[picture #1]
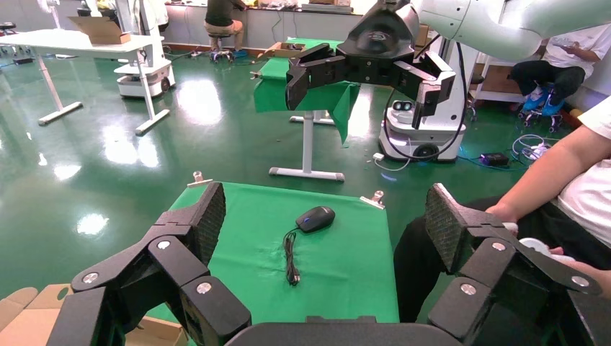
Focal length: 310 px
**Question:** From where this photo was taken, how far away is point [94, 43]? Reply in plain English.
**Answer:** Roughly 2.56 m from the viewpoint.

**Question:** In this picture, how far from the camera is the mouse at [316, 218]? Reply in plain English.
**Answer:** 0.84 m or so.

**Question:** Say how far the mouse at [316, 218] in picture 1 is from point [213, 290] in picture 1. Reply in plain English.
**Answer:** It comes to 0.76 m.

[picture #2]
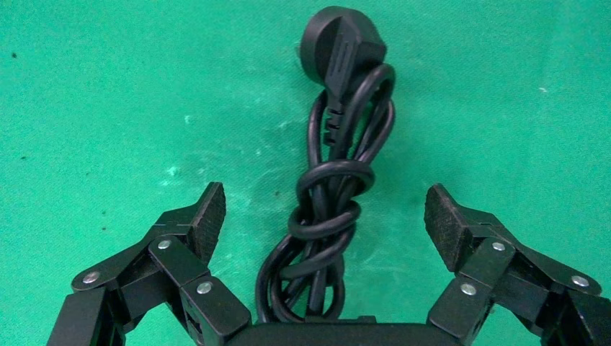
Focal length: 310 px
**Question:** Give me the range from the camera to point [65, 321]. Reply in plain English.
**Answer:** Roughly 0.08 m from the viewpoint.

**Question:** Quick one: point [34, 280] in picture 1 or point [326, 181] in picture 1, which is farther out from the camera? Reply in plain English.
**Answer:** I'd go with point [326, 181] in picture 1.

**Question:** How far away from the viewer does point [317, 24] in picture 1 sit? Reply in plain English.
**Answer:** Looks like 5.21 m.

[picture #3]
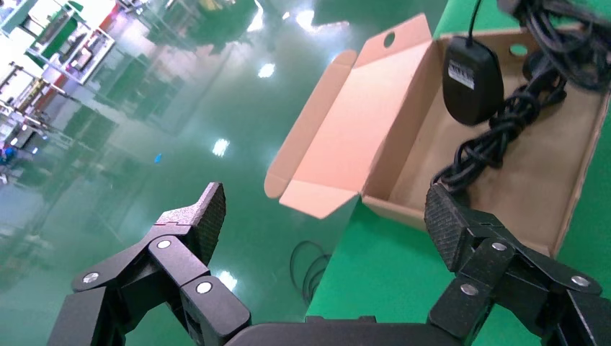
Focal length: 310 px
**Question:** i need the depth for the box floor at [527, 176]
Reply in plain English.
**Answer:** 0.31 m or so.

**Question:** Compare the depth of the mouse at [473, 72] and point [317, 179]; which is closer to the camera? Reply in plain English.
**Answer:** The mouse at [473, 72] sits closer.

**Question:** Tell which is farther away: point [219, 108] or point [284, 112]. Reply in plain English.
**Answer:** It's point [219, 108].

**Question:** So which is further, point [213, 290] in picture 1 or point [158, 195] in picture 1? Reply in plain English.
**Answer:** Point [158, 195] in picture 1 is further away.

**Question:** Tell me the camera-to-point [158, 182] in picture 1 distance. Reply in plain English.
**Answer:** 2.34 m.

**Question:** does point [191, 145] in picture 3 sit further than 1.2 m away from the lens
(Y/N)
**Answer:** Y

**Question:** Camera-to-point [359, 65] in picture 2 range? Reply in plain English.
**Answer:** I'd say 0.12 m.

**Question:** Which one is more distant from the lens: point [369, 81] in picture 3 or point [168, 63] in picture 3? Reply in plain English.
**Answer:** Farther: point [168, 63] in picture 3

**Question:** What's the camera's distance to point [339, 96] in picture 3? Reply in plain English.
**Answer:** 0.55 m, roughly.

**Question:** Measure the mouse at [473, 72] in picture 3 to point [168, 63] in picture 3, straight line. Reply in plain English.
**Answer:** I'd say 3.61 m.

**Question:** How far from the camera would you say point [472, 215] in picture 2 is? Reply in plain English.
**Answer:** Around 0.13 m.

